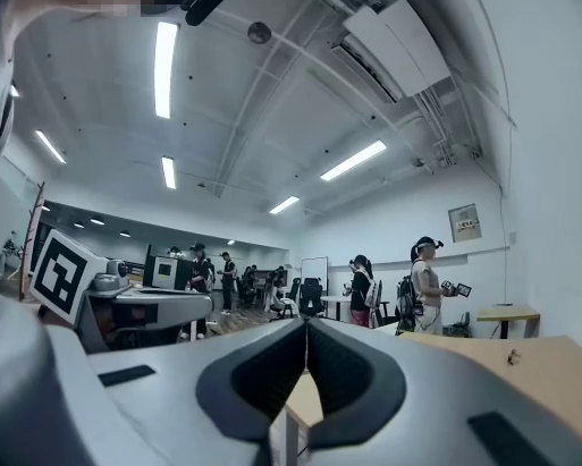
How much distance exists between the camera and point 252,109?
2364 millimetres

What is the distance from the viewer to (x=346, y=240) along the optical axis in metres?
4.16

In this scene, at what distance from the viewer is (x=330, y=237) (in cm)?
467.2

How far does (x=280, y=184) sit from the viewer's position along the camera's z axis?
4.46 metres

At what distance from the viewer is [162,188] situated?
4.45 metres

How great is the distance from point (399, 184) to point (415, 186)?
0.36 m

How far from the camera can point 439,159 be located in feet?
7.26

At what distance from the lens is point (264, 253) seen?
600.3cm

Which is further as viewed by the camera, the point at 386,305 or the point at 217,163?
the point at 217,163

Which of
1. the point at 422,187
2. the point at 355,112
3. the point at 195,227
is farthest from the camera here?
the point at 195,227

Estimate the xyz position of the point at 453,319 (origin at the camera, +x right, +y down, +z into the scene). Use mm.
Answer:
(2533, 1385, 1864)

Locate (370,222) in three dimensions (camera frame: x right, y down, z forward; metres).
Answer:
(1.795, -0.232, 3.631)

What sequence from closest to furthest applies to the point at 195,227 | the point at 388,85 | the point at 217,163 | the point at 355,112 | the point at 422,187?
the point at 388,85 → the point at 355,112 → the point at 422,187 → the point at 217,163 → the point at 195,227

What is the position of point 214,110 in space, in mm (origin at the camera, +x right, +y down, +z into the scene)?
(-1307, -2044, 2419)

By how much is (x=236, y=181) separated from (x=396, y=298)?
4728 millimetres

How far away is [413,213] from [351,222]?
1571 millimetres

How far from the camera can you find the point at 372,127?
2320mm

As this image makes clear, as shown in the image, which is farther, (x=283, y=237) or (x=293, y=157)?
(x=283, y=237)

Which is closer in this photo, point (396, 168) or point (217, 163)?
point (396, 168)

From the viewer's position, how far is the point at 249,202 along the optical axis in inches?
219.16

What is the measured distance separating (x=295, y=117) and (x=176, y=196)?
4196mm

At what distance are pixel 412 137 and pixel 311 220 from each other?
12.450 feet

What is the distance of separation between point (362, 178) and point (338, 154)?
32.60 inches
